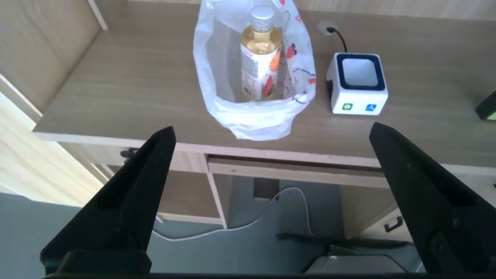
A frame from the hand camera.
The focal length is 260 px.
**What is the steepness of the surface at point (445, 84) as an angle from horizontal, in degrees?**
0

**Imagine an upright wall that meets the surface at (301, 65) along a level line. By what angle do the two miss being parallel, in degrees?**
64

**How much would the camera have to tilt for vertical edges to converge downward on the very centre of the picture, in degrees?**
34

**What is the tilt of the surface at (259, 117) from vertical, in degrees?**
1

